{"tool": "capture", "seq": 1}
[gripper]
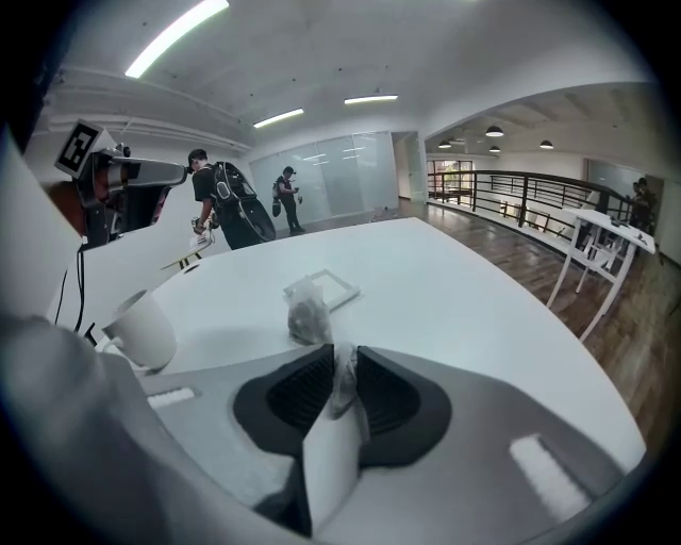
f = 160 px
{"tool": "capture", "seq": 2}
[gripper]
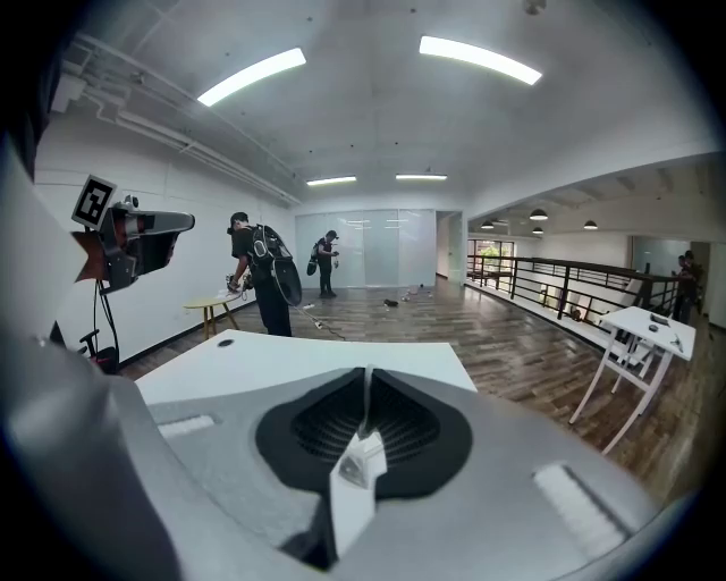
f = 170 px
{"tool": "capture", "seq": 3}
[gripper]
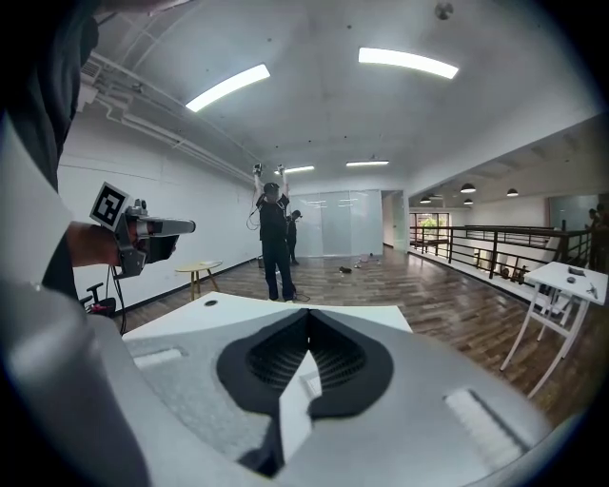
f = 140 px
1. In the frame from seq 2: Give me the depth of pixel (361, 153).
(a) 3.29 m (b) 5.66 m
(a) 3.29 m
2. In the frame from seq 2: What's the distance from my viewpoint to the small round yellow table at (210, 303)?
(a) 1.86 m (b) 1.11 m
(b) 1.11 m
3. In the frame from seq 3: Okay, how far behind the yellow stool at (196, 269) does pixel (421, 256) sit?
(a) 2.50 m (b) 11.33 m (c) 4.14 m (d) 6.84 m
(a) 2.50 m
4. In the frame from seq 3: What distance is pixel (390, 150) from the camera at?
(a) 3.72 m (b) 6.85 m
(a) 3.72 m
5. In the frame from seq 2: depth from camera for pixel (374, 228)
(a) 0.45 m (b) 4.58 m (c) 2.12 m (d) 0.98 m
(b) 4.58 m
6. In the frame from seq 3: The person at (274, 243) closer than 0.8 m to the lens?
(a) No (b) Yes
(a) No
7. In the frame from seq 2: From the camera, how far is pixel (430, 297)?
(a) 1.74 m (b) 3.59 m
(b) 3.59 m
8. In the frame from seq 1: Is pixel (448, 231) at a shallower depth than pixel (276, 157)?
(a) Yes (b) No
(a) Yes
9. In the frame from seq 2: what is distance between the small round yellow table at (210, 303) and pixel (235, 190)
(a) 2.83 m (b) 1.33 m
(a) 2.83 m
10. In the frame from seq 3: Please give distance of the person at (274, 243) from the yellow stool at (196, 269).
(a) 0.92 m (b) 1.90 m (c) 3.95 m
(a) 0.92 m
